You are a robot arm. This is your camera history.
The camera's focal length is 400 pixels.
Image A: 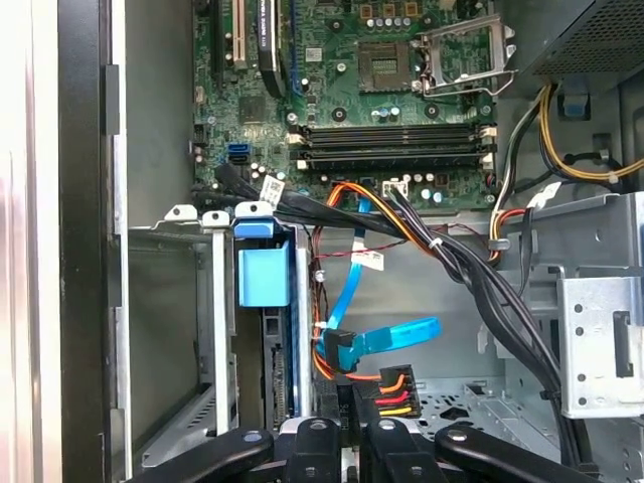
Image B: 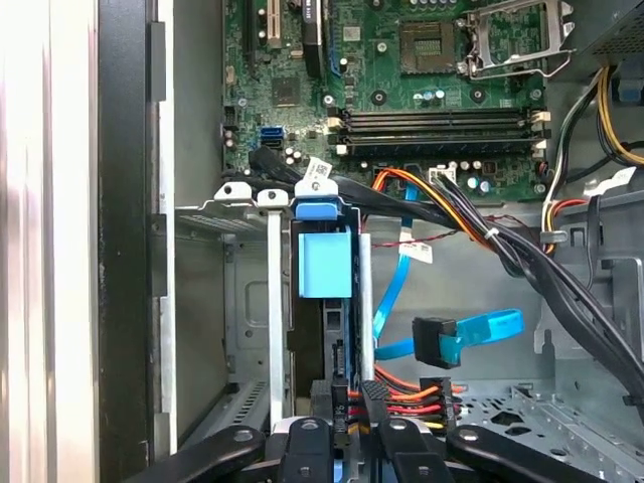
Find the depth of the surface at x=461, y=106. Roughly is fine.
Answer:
Approx. 30 cm
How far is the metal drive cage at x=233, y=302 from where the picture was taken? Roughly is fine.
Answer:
Approx. 32 cm
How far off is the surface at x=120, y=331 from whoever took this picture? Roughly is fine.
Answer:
Approx. 15 cm
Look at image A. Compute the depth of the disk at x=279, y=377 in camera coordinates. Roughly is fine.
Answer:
Approx. 19 cm
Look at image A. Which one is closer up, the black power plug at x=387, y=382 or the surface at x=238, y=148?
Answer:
The black power plug at x=387, y=382
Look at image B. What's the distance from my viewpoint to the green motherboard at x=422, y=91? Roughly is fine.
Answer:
Approx. 30 cm
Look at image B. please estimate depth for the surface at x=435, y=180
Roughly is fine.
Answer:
Approx. 27 cm
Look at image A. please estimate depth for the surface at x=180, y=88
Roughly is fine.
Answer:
Approx. 30 cm
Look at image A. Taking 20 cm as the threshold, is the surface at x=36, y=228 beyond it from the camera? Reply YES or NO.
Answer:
YES
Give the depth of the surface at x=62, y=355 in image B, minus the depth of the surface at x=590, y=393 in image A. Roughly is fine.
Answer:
16 cm
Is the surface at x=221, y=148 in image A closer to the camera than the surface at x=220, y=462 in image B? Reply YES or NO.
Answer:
NO
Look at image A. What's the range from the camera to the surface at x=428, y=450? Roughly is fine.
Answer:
Approx. 11 cm
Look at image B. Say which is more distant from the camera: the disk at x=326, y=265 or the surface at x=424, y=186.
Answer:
The surface at x=424, y=186
